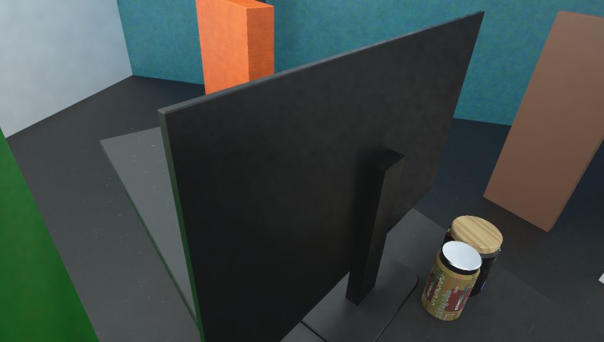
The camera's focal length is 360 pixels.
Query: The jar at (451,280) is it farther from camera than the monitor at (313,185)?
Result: yes
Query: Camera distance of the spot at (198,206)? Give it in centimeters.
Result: 26.0 cm
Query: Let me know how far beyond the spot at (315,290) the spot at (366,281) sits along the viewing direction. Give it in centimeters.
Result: 8.2 cm
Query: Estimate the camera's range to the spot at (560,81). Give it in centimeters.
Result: 181.3 cm
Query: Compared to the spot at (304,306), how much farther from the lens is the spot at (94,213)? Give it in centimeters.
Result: 156.1 cm
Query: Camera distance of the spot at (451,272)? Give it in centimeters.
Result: 53.8 cm
